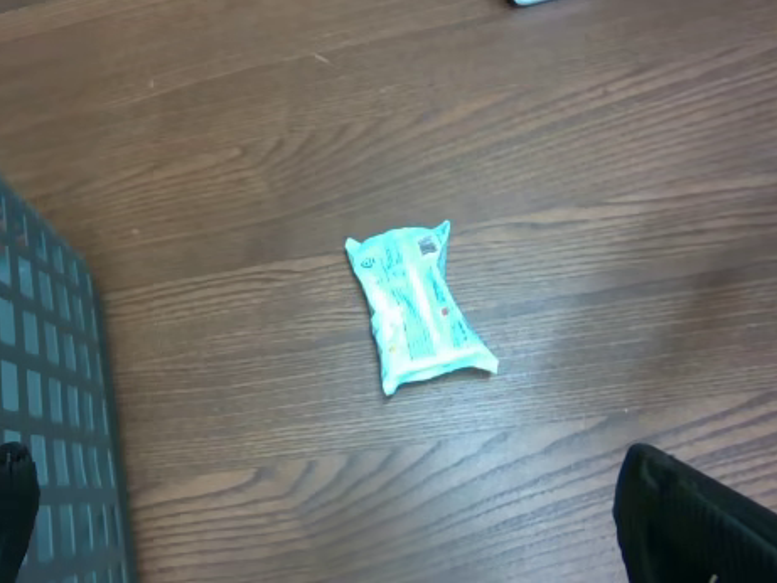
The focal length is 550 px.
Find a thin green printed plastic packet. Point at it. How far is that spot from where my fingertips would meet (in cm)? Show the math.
Where the fingertips would meet: pixel (311, 474), depth ~ 9.5 cm
Thin green printed plastic packet: pixel (428, 344), depth ~ 39.1 cm
Ahead = object depth - fingertip depth = 39.1 - 9.5 = 29.6 cm
Right of the fingertips ~ 8.0 cm
Down from the fingertips ~ 1.2 cm
Straight-line distance = sqrt(ahead**2 + right**2 + down**2) = sqrt(29.6**2 + 8.0**2 + 1.2**2) = 30.7 cm
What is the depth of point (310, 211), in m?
0.47
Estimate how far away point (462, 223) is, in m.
0.45
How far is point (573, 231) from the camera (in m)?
0.43
